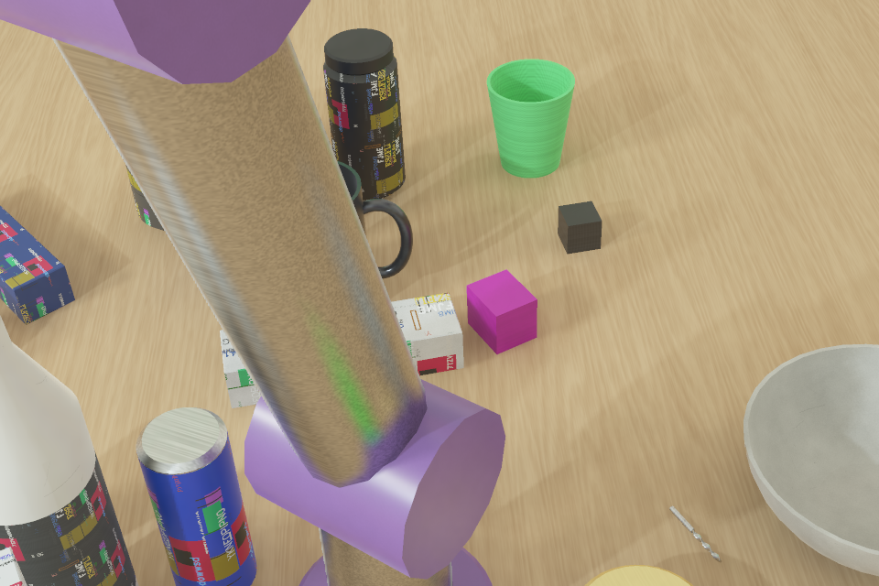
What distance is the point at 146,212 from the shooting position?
3.546 ft

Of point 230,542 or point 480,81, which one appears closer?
point 230,542

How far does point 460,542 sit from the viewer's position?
0.653m

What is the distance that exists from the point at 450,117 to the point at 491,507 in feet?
1.646

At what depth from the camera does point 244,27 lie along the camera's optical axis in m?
0.370

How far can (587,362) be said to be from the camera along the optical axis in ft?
3.084

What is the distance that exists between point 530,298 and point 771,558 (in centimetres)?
26.7

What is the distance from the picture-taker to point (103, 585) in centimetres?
70.5

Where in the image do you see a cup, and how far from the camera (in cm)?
[530,123], 108.4 cm

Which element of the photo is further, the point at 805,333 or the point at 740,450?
the point at 805,333

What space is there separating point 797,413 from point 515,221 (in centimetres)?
32.9

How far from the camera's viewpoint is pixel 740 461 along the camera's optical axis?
85.7cm

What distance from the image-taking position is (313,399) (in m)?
0.539

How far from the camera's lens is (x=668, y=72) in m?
1.268

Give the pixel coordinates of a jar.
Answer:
(365, 108)

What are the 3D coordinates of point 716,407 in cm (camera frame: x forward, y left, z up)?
(89.7, -20.3, -8.4)

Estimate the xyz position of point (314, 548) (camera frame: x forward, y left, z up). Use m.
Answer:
(0.813, 0.083, -0.170)

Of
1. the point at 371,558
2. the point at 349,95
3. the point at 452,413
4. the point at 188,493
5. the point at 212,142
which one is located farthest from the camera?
the point at 349,95

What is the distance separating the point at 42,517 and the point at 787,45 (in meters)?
0.953
